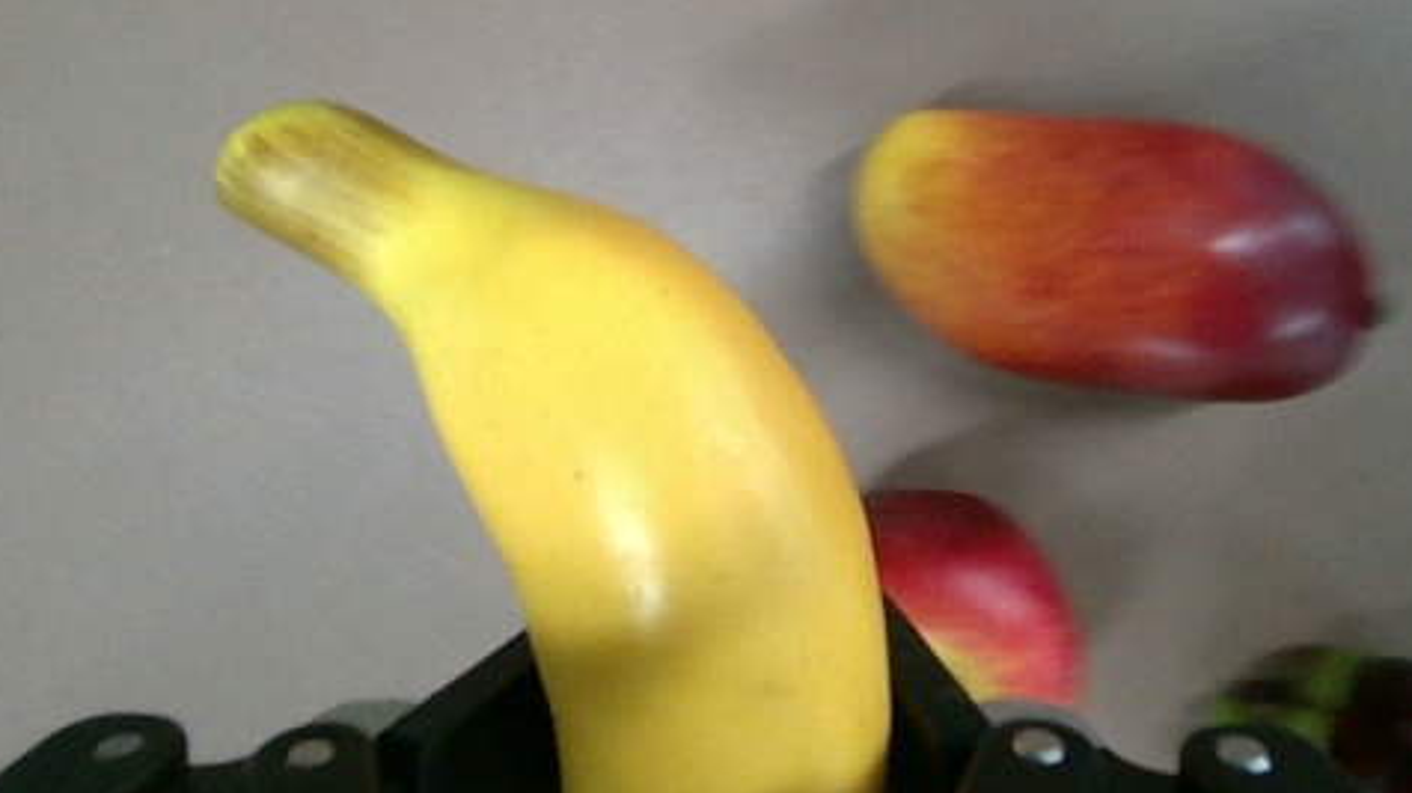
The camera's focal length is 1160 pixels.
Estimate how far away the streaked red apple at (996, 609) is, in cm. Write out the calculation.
True size ≈ 6.3 cm
Edge pixels: (894, 490), (1074, 700)
Size in the image = √((1074 − 894)² + (700 − 490)²) = 277 px
Distance = focal length × true size / size in the image = 1160 × 6.3 / 277 = 26.4 cm
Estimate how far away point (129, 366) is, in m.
0.335
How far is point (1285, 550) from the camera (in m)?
0.310
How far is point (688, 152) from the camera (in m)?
0.313
